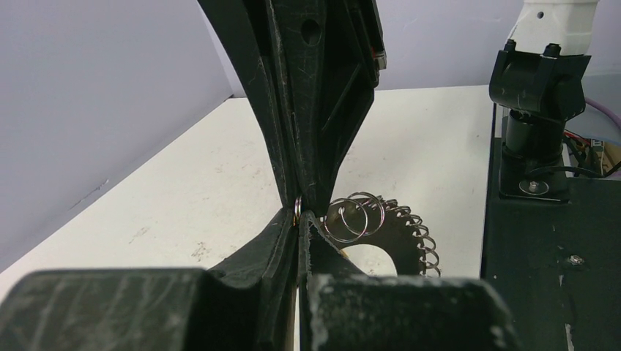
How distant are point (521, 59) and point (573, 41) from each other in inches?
1.80

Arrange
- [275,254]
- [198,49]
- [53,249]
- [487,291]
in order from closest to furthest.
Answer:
1. [487,291]
2. [275,254]
3. [53,249]
4. [198,49]

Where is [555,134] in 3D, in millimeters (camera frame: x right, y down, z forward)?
(305, -55, 388)

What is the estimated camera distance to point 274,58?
0.438ft

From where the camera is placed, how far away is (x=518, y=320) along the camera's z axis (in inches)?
10.88

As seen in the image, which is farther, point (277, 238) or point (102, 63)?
point (102, 63)

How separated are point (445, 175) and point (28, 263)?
27.25 inches

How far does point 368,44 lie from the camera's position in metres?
0.157

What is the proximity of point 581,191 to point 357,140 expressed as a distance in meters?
0.328

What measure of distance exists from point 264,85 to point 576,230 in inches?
14.46

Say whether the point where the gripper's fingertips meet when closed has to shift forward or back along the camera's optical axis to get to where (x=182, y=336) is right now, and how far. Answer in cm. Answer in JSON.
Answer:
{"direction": "back", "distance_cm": 11.4}

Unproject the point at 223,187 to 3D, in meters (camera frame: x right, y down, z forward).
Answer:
(-0.153, 0.015, 0.570)

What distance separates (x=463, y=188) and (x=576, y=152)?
0.164 m

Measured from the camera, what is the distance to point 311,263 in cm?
8.4

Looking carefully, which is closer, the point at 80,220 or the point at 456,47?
the point at 80,220

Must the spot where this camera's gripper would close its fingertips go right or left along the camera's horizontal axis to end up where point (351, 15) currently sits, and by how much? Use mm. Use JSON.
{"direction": "right", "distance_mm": 24}

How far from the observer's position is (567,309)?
0.892ft

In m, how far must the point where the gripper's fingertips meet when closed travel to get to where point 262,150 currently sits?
0.509

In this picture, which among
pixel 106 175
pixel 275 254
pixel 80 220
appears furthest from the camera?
pixel 106 175

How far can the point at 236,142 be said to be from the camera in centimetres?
70.4

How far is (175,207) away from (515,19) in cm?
72.1

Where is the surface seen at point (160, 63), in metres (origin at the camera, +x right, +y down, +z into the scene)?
(-0.371, -0.290, 0.789)

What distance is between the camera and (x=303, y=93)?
0.134 meters

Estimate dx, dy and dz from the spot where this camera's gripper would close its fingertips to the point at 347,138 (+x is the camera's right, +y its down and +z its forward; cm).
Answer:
(2.5, -3.8, 1.6)

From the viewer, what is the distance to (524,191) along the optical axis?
15.01 inches

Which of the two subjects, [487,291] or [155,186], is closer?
[487,291]

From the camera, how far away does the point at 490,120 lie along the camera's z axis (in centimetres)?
53.0
